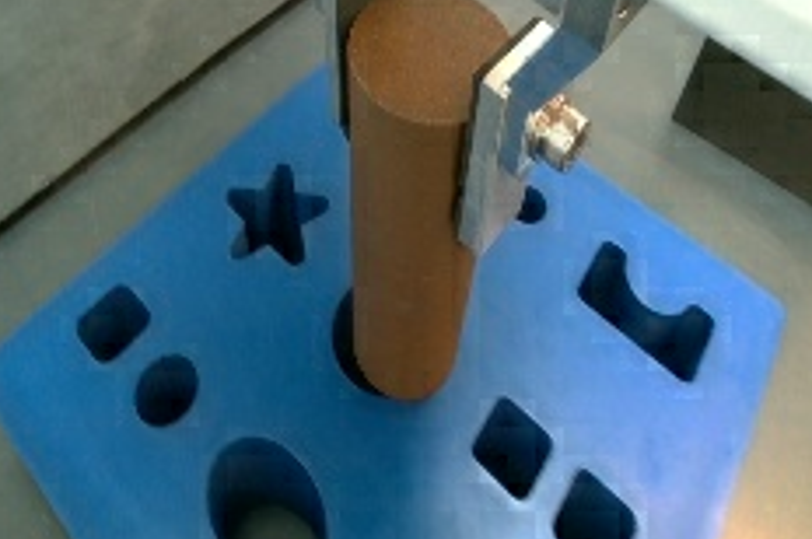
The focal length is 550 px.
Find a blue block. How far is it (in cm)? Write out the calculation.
Position in the image: (544, 526)
Edges: (32, 319), (717, 534)
Apparent size = √((717 - 32)² + (534 - 319)²) = 718 px
True size ≈ 25.2 cm
Depth = focal length · true size / apparent size = 550 · 25.2 / 718 = 19.3 cm
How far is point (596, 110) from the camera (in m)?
0.361
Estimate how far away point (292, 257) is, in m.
0.273
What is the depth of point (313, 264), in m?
0.226
